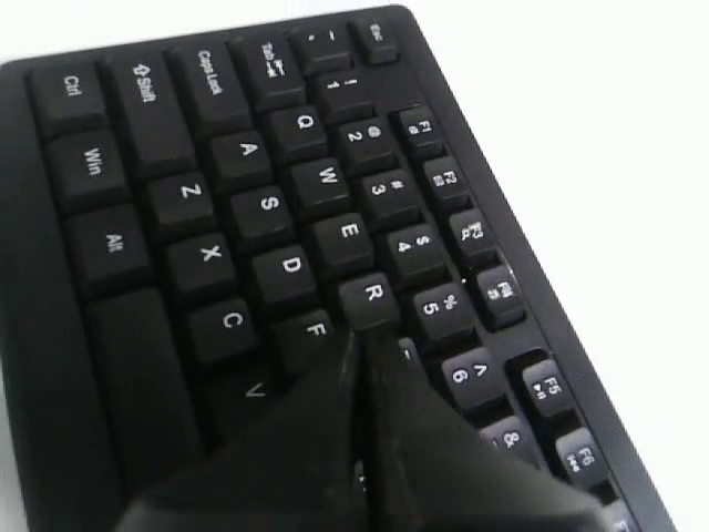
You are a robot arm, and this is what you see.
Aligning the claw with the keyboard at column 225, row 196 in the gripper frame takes 4 centimetres left and 3 centimetres up.
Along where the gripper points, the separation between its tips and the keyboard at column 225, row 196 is 4 centimetres.
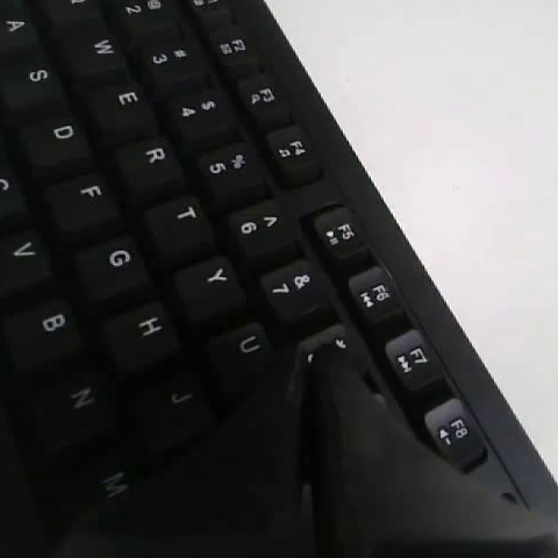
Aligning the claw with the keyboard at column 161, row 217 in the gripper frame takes 4 centimetres left and 3 centimetres up.
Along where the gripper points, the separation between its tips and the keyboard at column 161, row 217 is 4 centimetres.
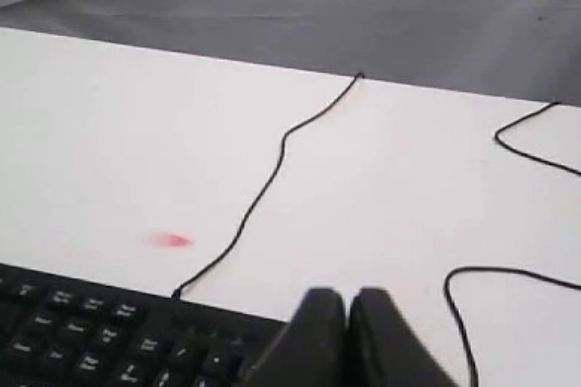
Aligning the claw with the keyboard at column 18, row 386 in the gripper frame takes 16 centimetres left and 15 centimetres down.
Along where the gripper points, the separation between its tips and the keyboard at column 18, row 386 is 21 centimetres.
